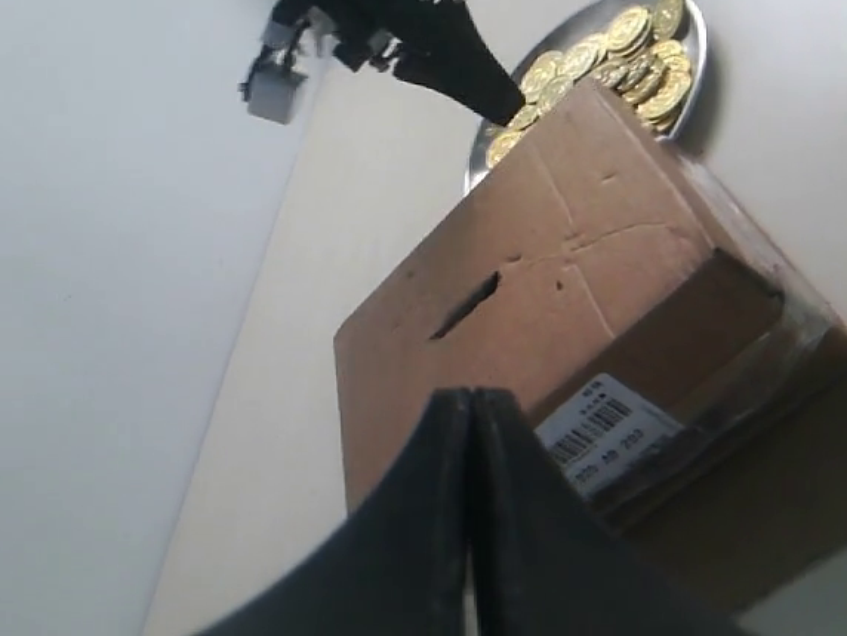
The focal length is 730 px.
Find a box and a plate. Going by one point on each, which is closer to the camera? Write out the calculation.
Box: at (590, 286), depth ≈ 27.0 cm
Plate: at (600, 12), depth ≈ 53.0 cm
Depths: 27.0 < 53.0
Closer: box
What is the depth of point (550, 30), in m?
0.584
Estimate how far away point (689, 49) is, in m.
0.447
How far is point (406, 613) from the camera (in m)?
0.060
